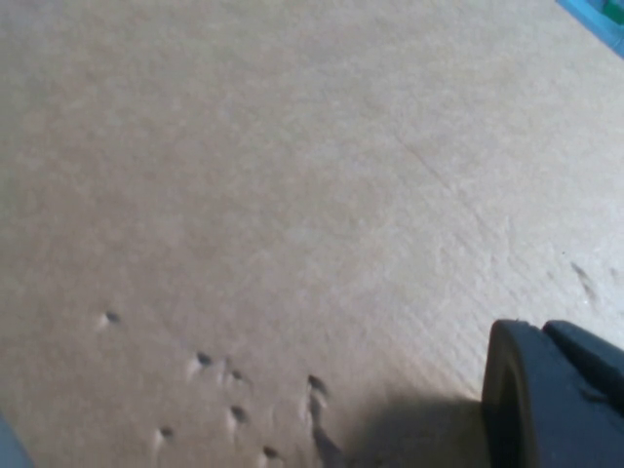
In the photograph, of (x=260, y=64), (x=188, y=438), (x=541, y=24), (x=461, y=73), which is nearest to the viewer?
(x=188, y=438)

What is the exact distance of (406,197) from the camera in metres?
0.16

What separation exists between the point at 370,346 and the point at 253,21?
0.10 meters

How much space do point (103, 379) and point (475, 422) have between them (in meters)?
0.08

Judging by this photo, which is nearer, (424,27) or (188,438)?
(188,438)

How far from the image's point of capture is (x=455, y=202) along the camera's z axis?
0.16 metres

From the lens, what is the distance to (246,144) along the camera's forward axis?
5.67 inches

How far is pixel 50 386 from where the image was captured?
97 mm

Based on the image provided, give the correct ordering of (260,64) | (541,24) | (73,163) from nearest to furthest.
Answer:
(73,163), (260,64), (541,24)

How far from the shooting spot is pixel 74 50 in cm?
13.9

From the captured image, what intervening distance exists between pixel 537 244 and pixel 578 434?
9.8 cm

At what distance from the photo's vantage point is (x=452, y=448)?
120 millimetres

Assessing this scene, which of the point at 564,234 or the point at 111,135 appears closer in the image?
the point at 111,135

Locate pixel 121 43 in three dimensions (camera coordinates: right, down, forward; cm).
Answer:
(-4.5, -4.9, 14.6)

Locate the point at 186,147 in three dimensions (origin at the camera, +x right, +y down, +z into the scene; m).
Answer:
(-0.027, -0.022, 0.136)

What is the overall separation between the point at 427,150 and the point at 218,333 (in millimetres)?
89

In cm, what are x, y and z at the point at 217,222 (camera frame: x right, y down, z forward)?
(-1.9, -0.4, 12.8)

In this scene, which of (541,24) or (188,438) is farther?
(541,24)

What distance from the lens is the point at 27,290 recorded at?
10.4 centimetres

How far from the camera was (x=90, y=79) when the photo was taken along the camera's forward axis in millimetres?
136

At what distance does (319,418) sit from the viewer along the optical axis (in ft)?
0.37

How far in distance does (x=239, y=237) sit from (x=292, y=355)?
0.093 feet
